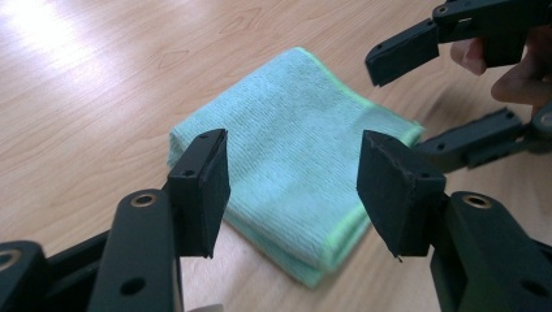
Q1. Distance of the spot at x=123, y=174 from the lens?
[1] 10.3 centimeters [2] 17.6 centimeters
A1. [2] 17.6 centimeters

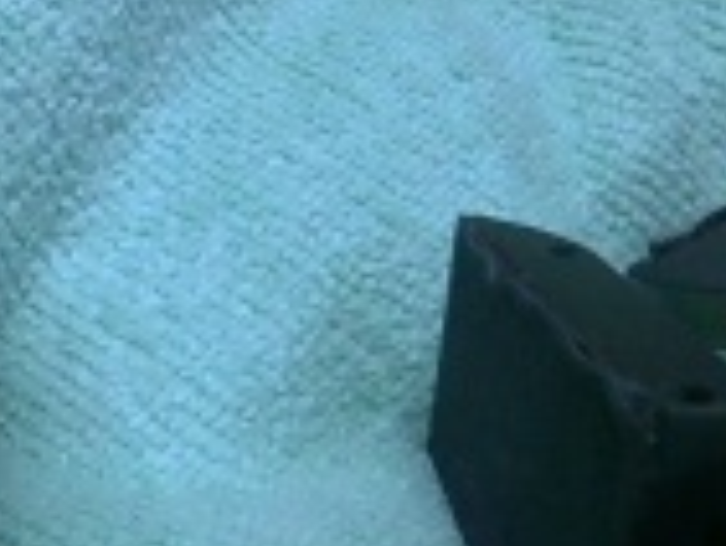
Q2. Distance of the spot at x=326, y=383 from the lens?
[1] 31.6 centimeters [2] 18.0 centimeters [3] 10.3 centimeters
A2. [3] 10.3 centimeters

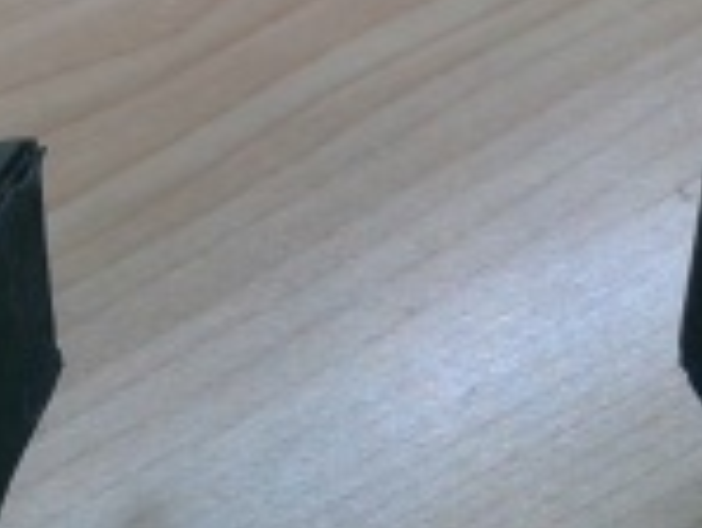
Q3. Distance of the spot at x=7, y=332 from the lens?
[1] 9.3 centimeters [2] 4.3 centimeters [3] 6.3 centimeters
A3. [1] 9.3 centimeters

